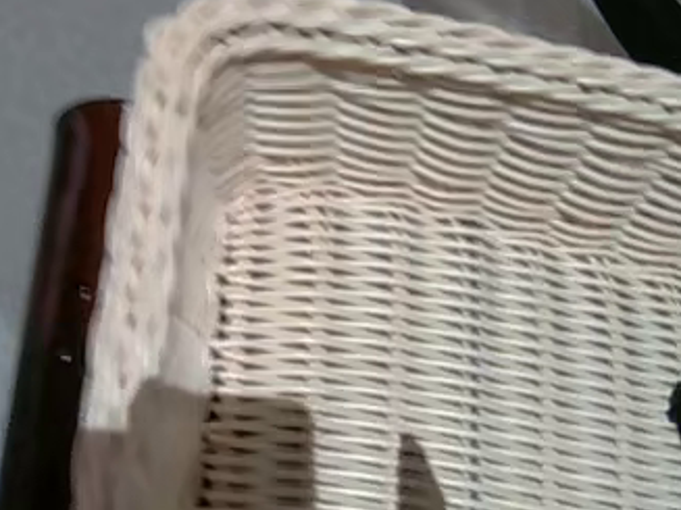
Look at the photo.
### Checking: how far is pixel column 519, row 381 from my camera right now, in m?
The depth of pixel column 519, row 381 is 0.269 m.

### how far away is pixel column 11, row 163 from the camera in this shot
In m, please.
From the lens, pixel column 11, row 163 is about 0.641 m away.

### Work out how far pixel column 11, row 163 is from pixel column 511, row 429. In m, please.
The vector from pixel column 11, row 163 to pixel column 511, row 429 has a length of 0.511 m.

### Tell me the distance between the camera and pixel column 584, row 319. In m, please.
The photo places pixel column 584, row 319 at a depth of 0.272 m.

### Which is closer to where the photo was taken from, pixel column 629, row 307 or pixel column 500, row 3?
In the depth comparison of pixel column 629, row 307 and pixel column 500, row 3, the closer one is pixel column 629, row 307.

